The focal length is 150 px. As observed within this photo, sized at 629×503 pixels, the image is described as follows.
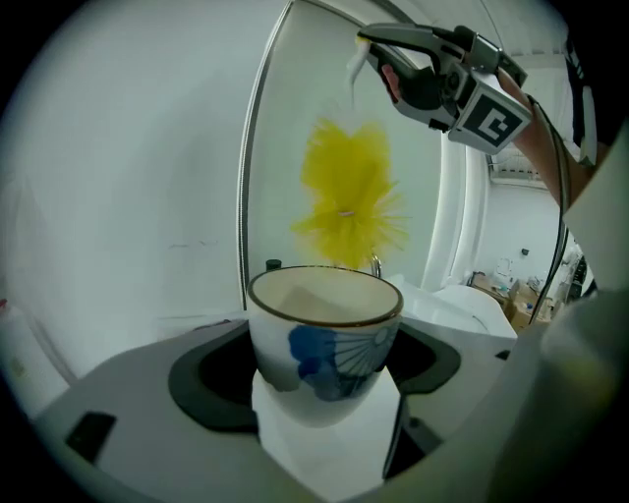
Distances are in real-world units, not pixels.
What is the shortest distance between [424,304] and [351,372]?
673mm

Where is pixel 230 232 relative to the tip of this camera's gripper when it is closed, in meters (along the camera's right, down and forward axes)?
(-0.201, -0.092, 0.193)

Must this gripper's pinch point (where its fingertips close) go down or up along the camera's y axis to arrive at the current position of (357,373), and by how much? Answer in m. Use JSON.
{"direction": "down", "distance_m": 0.020}

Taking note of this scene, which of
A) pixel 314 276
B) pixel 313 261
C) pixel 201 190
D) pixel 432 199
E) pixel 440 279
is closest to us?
pixel 314 276

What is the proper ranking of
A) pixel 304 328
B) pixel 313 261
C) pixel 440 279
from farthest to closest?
pixel 440 279, pixel 313 261, pixel 304 328

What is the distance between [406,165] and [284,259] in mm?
865

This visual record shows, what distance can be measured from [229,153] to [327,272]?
0.336 meters

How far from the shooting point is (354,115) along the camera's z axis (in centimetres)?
53.2

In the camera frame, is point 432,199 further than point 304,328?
Yes

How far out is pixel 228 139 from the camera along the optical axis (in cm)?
25.4

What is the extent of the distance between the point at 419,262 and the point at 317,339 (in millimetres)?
1186

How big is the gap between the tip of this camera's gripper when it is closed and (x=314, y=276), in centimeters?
3.4

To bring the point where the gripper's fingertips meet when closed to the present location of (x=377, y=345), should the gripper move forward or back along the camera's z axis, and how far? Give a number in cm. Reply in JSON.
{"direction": "back", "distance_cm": 4.0}

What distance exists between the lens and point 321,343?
0.204ft

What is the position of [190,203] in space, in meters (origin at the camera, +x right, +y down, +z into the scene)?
(-0.268, -0.097, 0.250)

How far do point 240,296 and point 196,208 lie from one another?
235 mm

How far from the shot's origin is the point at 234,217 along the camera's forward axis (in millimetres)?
300

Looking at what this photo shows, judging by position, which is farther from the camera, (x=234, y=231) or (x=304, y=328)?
(x=234, y=231)

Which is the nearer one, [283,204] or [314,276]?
[314,276]

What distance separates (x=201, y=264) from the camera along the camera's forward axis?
0.941ft

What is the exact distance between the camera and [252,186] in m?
0.433

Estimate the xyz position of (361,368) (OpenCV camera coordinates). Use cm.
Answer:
(2.6, 6.9, 7.1)

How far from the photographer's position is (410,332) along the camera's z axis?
0.083 meters

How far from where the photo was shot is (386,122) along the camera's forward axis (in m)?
0.616

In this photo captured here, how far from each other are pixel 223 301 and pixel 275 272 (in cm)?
32.1

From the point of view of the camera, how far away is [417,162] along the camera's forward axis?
2.526 ft

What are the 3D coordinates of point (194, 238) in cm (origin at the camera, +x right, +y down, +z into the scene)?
(-26.6, -2.5, 26.8)
